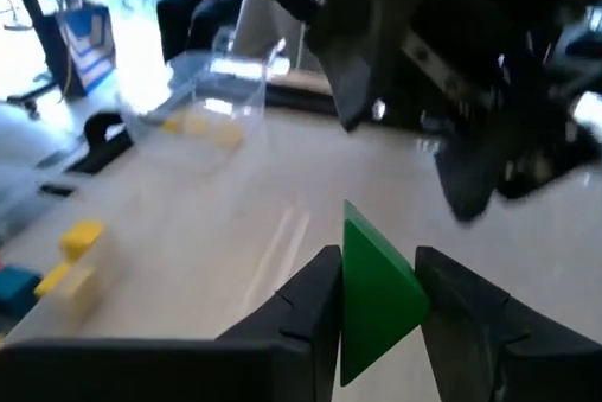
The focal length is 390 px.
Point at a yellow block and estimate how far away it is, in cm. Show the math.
Position in the image: (76, 241)
Opposite edges: (63, 253), (98, 222)
Apparent size = √((98 − 63)² + (253 − 222)²) = 47 px
True size ≈ 4.1 cm
Depth = focal length × true size / apparent size = 390 × 4.1 / 47 = 34.0 cm
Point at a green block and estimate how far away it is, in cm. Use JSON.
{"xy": [384, 294], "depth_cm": 9.0}
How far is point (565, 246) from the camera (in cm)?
44.4
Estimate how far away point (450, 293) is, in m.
0.076
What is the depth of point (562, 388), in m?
0.043
